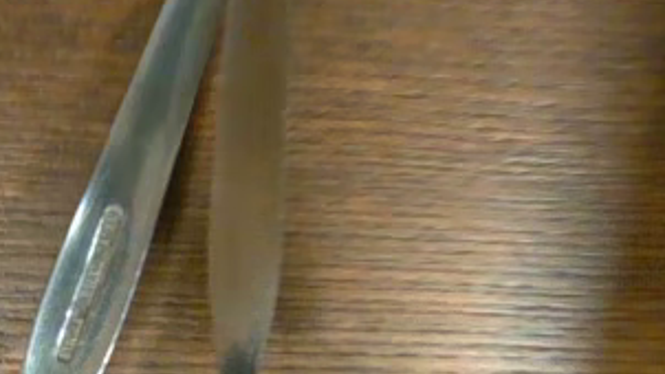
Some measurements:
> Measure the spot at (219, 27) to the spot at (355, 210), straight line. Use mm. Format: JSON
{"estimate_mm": 32}
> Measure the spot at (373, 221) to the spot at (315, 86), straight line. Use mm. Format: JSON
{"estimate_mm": 22}
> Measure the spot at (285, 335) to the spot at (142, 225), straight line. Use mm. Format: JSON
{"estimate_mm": 28}
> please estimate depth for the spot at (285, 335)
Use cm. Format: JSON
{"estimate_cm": 11.1}
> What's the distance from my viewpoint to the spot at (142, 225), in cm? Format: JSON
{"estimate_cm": 10.3}
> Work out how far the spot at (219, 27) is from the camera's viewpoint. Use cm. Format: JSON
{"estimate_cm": 9.6}
